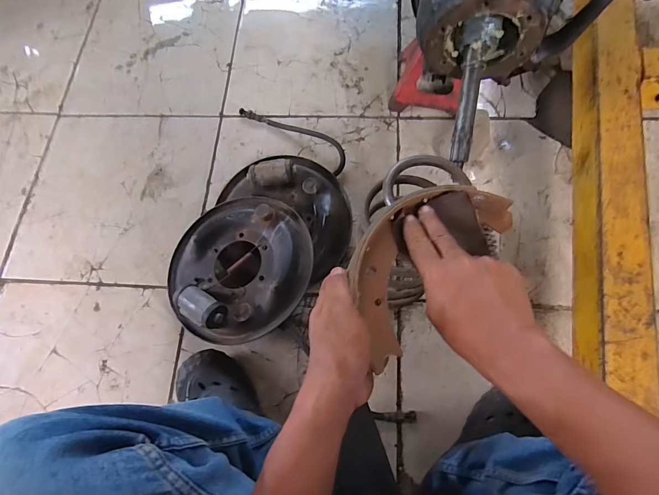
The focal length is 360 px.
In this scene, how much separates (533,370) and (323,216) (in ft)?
1.596

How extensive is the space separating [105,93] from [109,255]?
0.411 meters

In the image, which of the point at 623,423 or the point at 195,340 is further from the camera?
the point at 195,340

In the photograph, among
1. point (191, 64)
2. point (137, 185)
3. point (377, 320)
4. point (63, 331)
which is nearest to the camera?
point (377, 320)

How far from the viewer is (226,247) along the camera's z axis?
69.2 centimetres

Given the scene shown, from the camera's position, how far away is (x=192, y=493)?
0.908 ft

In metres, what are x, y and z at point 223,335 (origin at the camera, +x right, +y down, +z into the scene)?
(-0.179, 0.149, 0.616)

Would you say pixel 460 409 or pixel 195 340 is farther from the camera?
pixel 195 340

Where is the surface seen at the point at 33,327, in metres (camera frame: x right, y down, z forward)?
(-0.587, 0.158, 0.722)

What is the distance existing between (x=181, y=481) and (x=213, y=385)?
0.346m

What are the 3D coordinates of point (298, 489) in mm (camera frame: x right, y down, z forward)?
(-22, 172, 260)

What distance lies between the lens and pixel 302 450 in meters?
0.269

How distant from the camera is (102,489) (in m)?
0.237

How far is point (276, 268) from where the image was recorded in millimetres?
628

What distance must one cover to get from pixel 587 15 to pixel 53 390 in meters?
1.016

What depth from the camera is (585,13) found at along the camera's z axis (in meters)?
0.451

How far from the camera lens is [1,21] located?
3.170ft

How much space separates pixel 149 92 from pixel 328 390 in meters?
0.881

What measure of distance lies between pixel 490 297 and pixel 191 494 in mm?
276

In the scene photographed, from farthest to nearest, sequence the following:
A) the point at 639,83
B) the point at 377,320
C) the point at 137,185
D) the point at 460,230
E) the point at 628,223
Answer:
the point at 137,185 > the point at 639,83 > the point at 628,223 > the point at 460,230 > the point at 377,320

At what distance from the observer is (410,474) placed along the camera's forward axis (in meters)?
0.609

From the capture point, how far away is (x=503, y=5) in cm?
42.2

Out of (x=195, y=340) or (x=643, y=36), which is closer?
(x=195, y=340)
